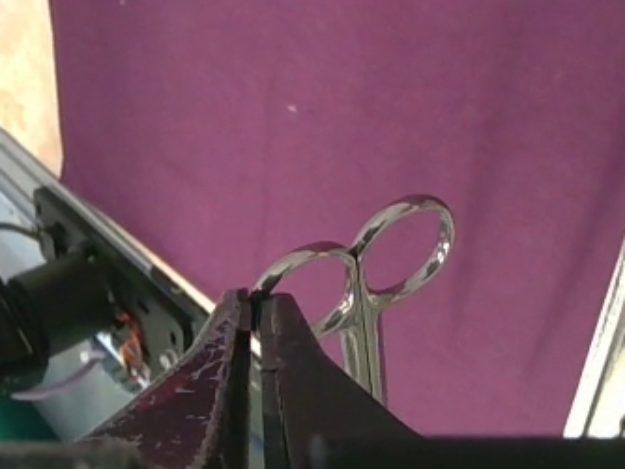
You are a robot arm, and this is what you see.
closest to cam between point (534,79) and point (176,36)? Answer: point (534,79)
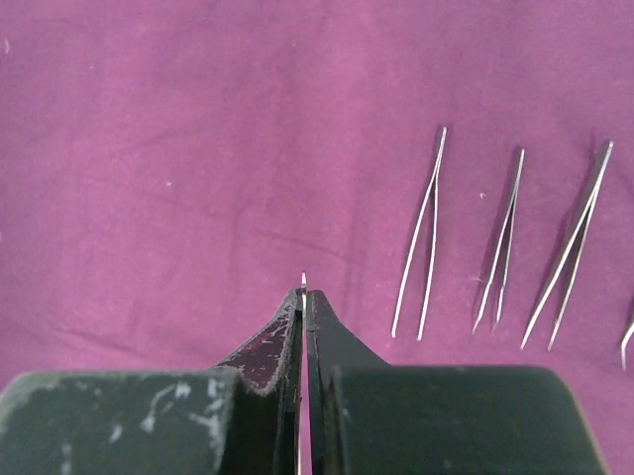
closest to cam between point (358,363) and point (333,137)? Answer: point (358,363)
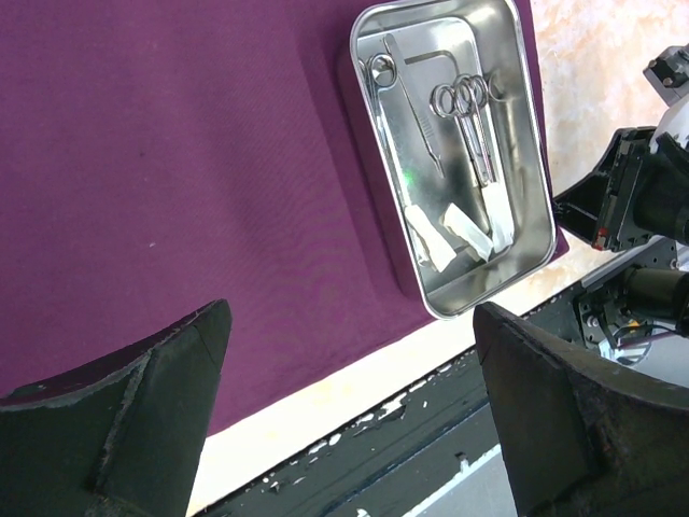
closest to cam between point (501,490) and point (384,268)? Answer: point (384,268)
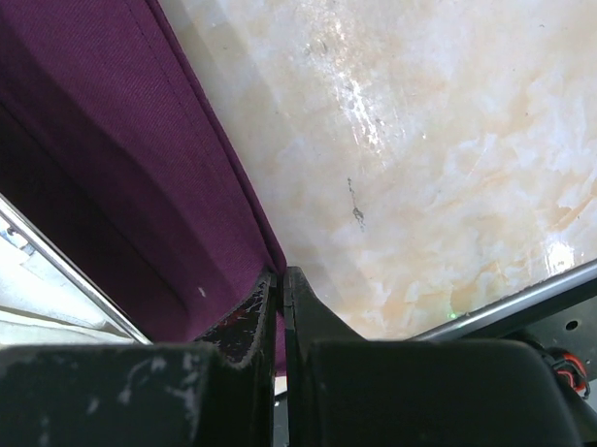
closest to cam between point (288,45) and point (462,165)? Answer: point (288,45)
